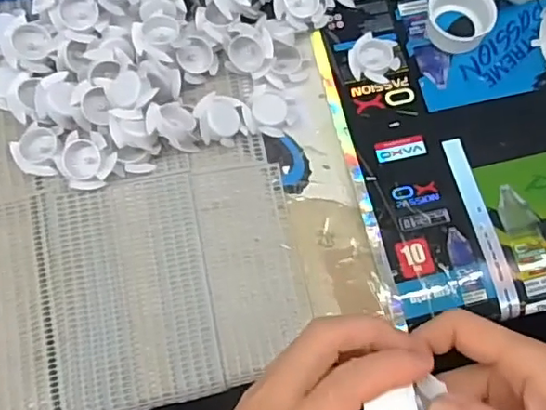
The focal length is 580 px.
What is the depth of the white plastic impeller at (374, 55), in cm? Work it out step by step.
Edges: (347, 60), (400, 60)
Physical span ~ 4.3 cm
Span in pixels = 400 - 347 = 53 px
Distance = focal length * physical span / span in pixels = 580 * 4.3 / 53 = 47.1 cm
